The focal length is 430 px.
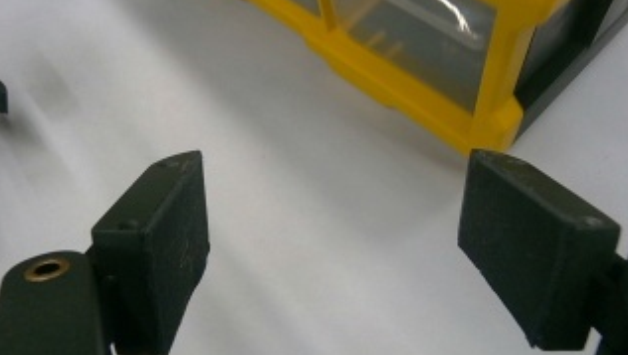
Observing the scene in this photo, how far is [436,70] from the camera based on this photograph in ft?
0.749

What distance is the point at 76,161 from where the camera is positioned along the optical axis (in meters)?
0.317

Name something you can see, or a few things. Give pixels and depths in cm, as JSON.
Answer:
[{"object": "box", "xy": [482, 119], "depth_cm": 20.9}]

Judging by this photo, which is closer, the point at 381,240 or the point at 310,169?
the point at 381,240

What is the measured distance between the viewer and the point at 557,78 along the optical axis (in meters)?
0.218

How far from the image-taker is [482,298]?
22.0cm

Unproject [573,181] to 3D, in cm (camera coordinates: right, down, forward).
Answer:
(14.2, 0.2, 23.8)

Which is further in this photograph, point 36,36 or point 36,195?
point 36,36

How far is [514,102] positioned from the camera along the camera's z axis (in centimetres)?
20.2

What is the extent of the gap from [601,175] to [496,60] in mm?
112

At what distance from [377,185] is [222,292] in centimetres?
11.1

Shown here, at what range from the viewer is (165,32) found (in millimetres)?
362

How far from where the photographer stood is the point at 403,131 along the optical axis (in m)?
0.273

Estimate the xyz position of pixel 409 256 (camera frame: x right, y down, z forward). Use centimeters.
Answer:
(5.2, 4.4, 23.7)

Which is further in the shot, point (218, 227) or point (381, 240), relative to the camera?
point (218, 227)

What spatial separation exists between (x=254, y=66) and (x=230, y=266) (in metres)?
0.152

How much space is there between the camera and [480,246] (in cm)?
9.8

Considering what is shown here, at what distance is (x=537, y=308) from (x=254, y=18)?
31.9cm
